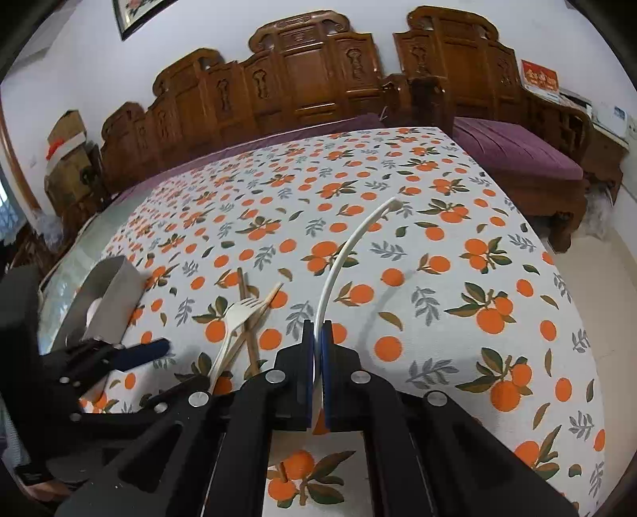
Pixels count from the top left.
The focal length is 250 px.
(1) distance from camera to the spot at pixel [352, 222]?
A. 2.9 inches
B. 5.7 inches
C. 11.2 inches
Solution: C. 11.2 inches
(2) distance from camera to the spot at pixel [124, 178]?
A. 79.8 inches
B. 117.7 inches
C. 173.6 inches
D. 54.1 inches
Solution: D. 54.1 inches
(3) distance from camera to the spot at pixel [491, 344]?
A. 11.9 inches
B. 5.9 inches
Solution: B. 5.9 inches
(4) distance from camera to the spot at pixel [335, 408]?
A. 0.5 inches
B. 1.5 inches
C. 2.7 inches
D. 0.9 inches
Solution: C. 2.7 inches
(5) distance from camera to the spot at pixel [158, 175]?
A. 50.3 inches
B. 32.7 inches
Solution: A. 50.3 inches
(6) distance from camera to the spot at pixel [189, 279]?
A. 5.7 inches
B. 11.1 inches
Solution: B. 11.1 inches
